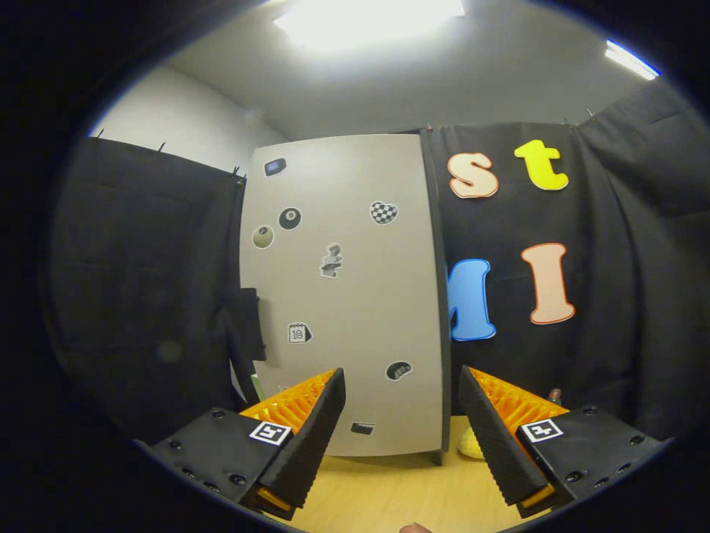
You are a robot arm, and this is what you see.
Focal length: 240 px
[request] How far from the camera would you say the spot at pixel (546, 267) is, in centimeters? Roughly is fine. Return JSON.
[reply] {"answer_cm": 54}
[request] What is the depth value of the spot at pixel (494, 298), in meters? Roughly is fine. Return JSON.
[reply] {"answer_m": 0.63}
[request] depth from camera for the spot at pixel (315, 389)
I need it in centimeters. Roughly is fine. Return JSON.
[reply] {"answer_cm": 12}
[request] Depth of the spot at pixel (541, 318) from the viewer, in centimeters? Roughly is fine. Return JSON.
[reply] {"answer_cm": 53}
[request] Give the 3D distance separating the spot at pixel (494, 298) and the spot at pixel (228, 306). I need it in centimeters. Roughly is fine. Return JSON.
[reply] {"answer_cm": 114}
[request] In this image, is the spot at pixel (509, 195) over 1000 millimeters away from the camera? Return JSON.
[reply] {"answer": false}
